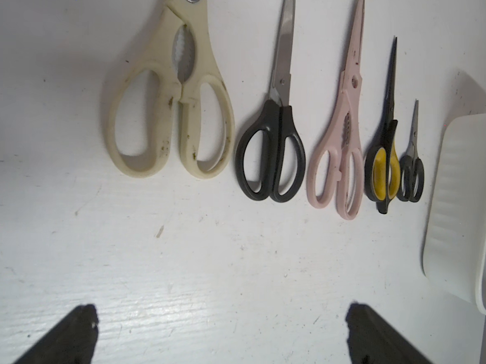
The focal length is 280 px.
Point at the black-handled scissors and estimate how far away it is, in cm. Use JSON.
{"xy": [410, 190], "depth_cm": 33.8}
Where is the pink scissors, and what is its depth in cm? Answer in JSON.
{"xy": [339, 142], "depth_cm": 26.0}
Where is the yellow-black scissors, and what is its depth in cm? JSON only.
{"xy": [383, 171], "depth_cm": 29.6}
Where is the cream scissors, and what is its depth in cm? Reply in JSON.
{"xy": [184, 11], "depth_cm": 17.0}
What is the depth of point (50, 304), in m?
0.152
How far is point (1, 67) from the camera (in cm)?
13.5
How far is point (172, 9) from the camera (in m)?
0.168
